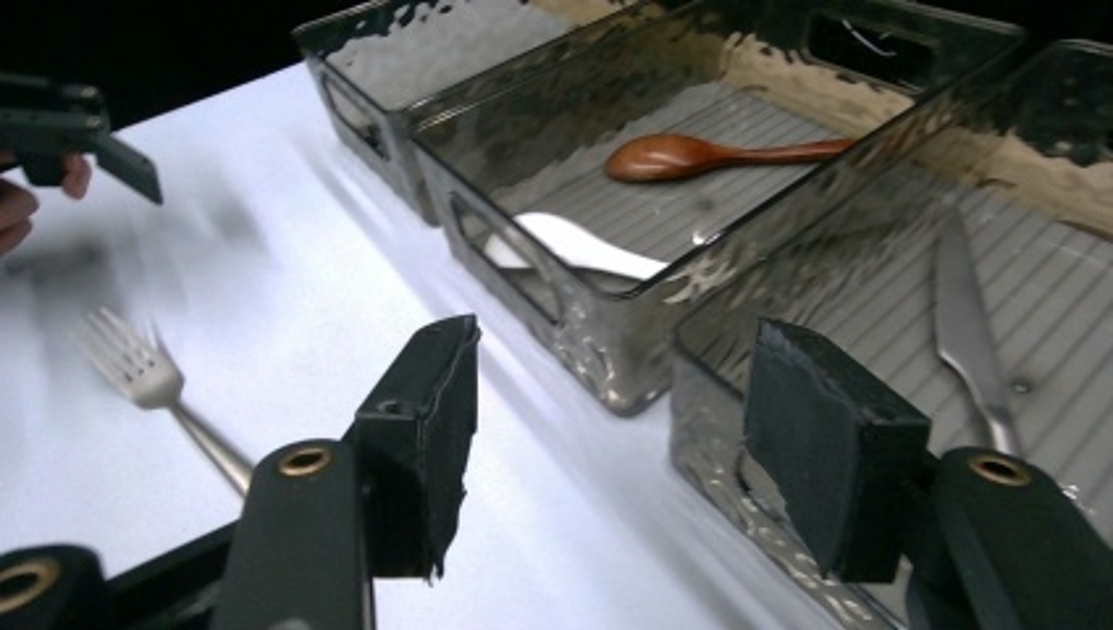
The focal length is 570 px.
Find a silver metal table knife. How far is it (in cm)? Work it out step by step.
Location: (964, 334)
Opposite edges: (939, 345), (990, 332)
Span in the image = √((990 − 939)² + (345 − 332)²) = 53 px
Physical span ≈ 2.3 cm
Distance = focal length × physical span / span in the image = 570 × 2.3 / 53 = 24.7 cm
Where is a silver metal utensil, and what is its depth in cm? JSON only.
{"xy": [132, 360], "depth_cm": 29.7}
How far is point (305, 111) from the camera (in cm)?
46.2
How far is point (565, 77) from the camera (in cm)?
32.8
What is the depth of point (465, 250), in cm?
29.1
